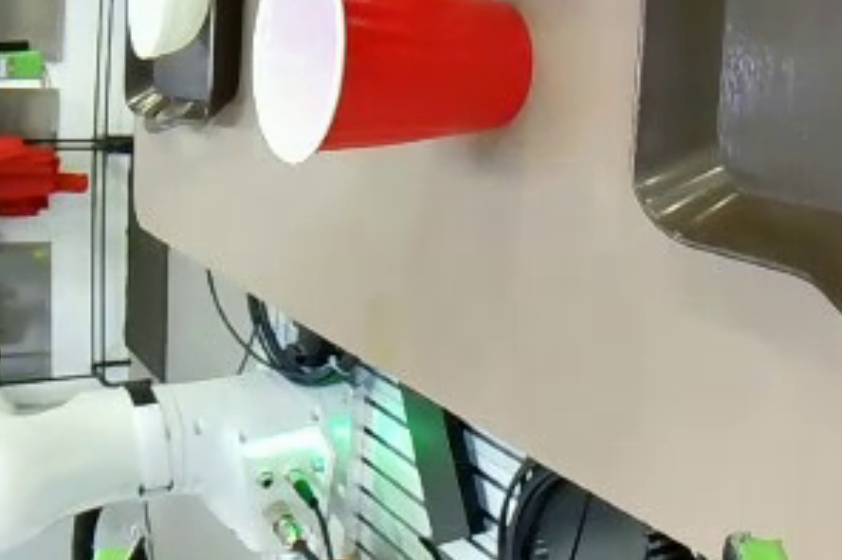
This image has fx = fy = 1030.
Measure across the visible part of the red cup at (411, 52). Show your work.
Physical span ≈ 13.1 cm
Edge pixels: (254, 52), (530, 52)
Span in the image = 530 - 254 = 276 px
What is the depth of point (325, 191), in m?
0.67
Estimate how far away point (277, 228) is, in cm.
75.5
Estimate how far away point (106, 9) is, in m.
4.28
